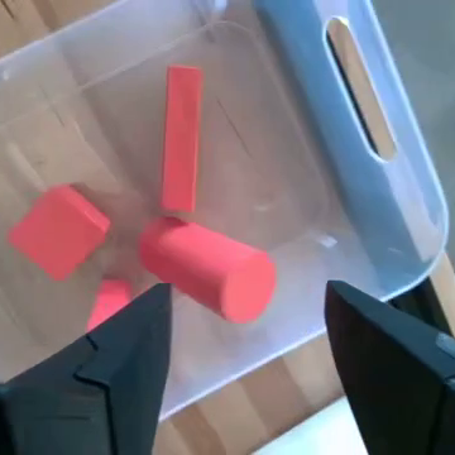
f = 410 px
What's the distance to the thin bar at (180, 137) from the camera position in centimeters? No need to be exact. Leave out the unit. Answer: 18
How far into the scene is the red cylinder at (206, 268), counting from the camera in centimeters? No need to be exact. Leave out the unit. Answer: 16
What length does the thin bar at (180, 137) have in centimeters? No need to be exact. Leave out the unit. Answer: 6
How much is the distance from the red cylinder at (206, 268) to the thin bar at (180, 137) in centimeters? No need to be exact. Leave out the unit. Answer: 6
